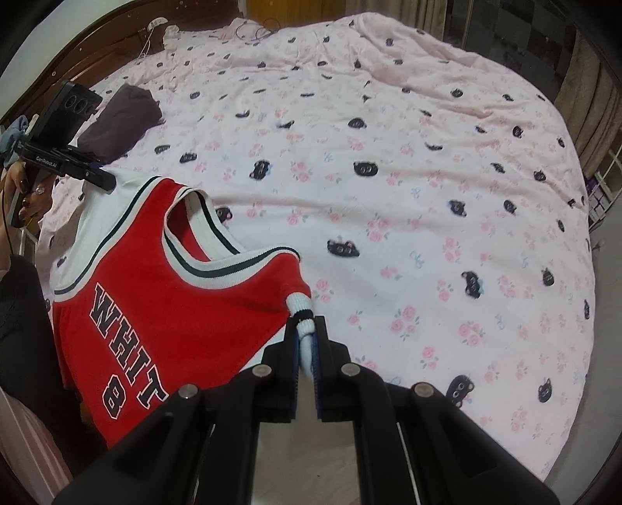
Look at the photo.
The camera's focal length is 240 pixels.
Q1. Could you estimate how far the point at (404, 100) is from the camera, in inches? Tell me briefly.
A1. Close to 15.3 inches.

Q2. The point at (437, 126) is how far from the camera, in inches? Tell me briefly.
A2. It's about 13.5 inches away.

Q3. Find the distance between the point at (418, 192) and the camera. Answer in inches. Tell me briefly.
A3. The camera is 10.5 inches from the point at (418, 192).

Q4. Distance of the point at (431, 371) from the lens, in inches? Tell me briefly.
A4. Depth: 6.7 inches.

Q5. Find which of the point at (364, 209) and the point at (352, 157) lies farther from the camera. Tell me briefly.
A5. Farther: the point at (352, 157)

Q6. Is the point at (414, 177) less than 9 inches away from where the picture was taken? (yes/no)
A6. No

